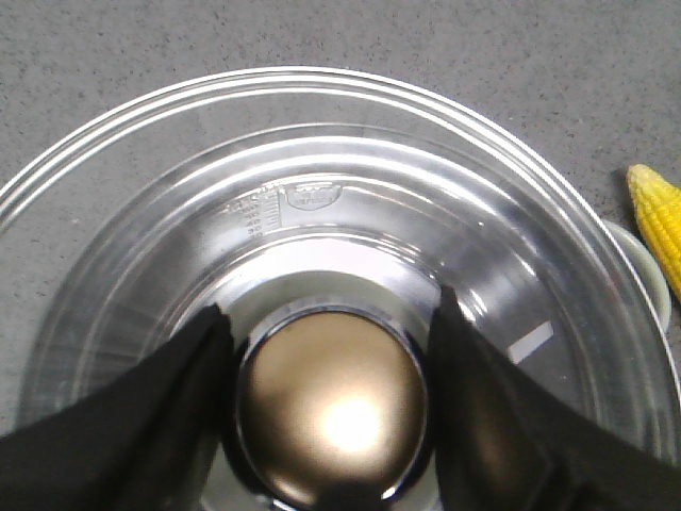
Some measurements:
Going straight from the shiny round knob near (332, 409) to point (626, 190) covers 0.38 meters.
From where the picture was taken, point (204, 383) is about 0.10 meters away.
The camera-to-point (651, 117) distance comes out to 0.43 meters.
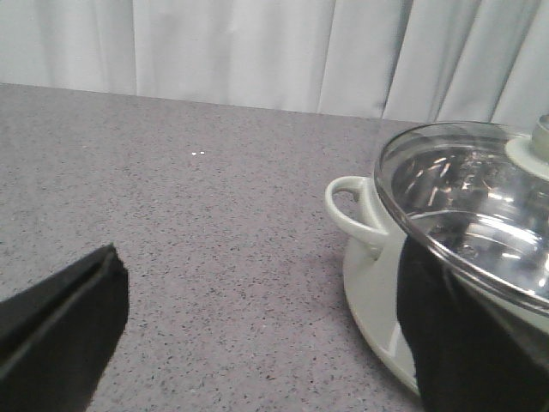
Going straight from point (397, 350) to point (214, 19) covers 0.58 meters.
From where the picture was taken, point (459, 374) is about 0.08 meters away.
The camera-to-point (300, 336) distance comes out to 0.36 meters.
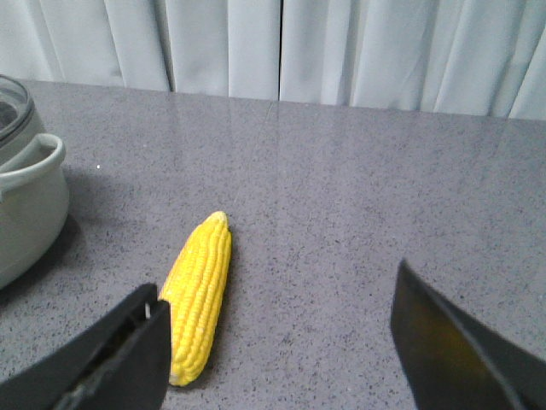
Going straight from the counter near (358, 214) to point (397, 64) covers 0.32 meters.
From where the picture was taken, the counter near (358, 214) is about 0.48 meters away.
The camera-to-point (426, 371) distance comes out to 0.09 meters.
